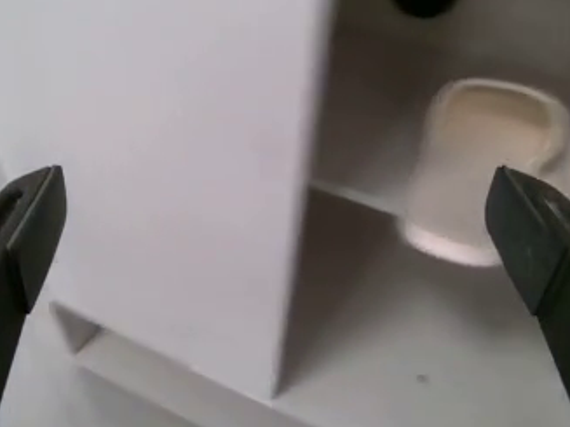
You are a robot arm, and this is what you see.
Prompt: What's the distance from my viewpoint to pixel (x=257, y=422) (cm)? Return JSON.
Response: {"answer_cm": 65.1}

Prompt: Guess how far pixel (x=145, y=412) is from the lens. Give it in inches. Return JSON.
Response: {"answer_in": 26.5}

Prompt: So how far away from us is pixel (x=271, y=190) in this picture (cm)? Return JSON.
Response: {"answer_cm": 34.4}

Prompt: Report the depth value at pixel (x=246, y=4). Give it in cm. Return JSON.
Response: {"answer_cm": 26.7}

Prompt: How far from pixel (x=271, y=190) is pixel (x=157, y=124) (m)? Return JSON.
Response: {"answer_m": 0.080}

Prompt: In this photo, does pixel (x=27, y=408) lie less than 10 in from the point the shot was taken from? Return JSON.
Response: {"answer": false}

